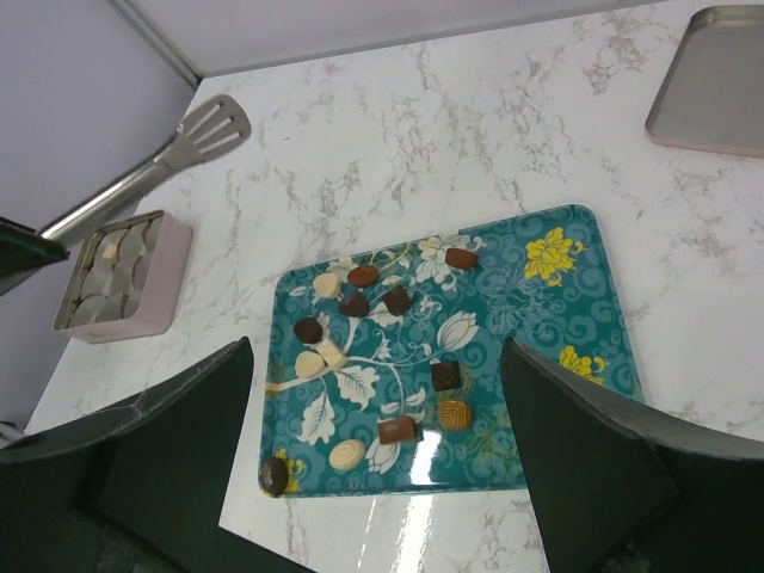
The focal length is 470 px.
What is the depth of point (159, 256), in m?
0.66
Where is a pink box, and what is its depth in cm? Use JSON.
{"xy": [131, 263], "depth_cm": 70.2}
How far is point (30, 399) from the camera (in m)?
0.77
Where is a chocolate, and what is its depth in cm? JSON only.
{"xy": [394, 430], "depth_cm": 44.6}
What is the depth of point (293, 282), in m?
0.60
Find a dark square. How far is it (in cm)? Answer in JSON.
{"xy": [444, 373], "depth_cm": 45.2}
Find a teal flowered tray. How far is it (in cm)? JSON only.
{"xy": [540, 287], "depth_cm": 46.3}
